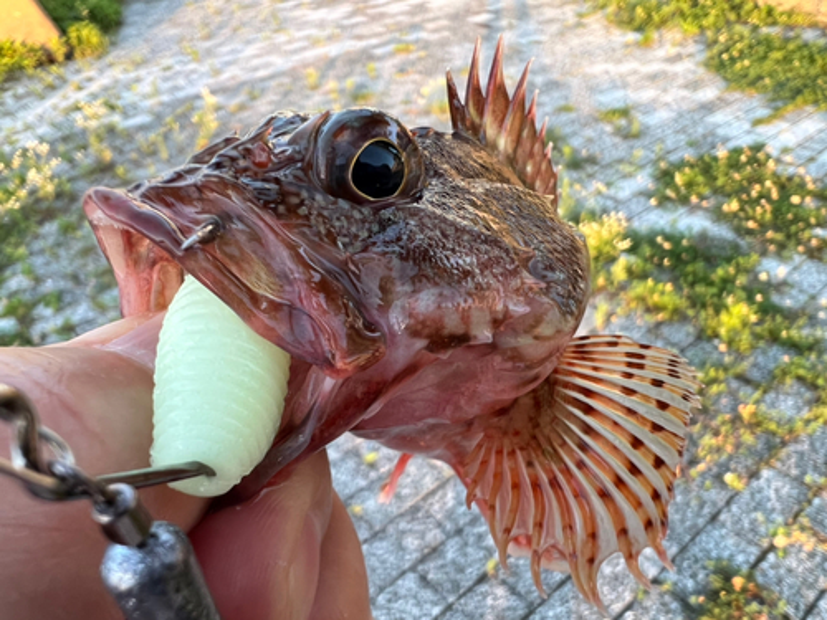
Planning a pinch grasp on the white soft plastic lure near [214, 391]: how wide is it? 0.015 m
Depth estimate for the white soft plastic lure near [214, 391], please. 0.101 m
